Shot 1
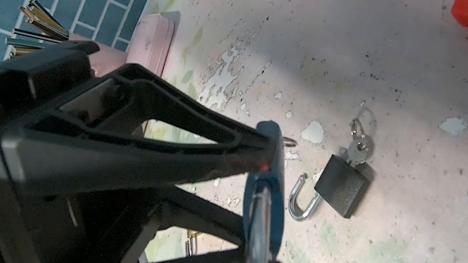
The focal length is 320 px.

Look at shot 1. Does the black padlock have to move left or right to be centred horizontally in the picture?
Left

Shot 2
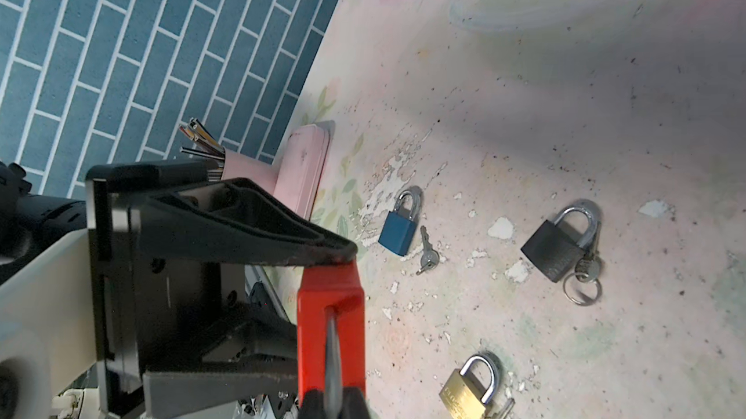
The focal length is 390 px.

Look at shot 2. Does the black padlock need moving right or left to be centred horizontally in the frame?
Left

